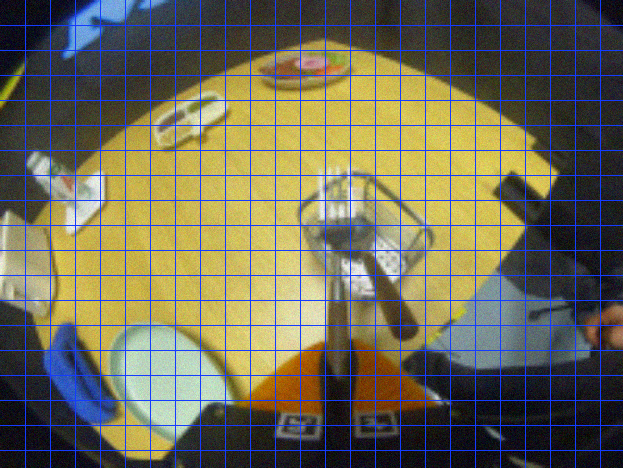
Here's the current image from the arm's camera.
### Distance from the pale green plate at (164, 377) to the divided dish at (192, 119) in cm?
49.6 cm

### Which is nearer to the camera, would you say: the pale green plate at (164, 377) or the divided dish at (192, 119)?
the pale green plate

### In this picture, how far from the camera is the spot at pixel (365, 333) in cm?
22.4 cm

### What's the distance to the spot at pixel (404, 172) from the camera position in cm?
30.6 cm

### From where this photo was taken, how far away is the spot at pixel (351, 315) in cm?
23.5 cm

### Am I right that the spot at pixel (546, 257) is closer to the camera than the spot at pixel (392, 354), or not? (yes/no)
no

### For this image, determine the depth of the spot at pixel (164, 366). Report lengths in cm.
22.6 cm

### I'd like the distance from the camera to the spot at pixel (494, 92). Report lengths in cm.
35.8 cm

